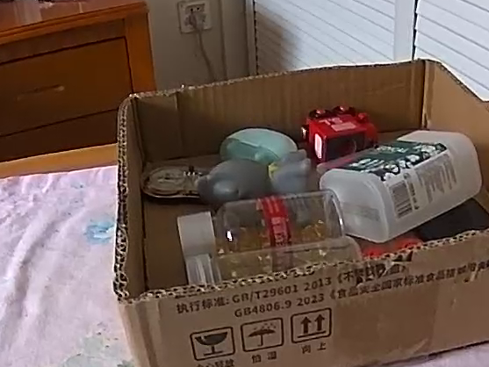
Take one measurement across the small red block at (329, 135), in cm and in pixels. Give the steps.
Actual span ~ 5.6 cm
Edges: (303, 141), (375, 125)
Apparent span = sqrt((375 - 303)**2 + (141 - 125)**2) = 74 px
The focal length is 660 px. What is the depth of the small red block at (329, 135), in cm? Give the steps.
Depth = focal length * actual span / apparent span = 660 * 5.6 / 74 = 49.9 cm
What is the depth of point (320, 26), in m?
1.254
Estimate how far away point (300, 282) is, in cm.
29.6
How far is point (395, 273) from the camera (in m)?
0.301
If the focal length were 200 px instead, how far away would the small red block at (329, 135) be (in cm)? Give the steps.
Depth = focal length * actual span / apparent span = 200 * 5.6 / 74 = 15.1 cm
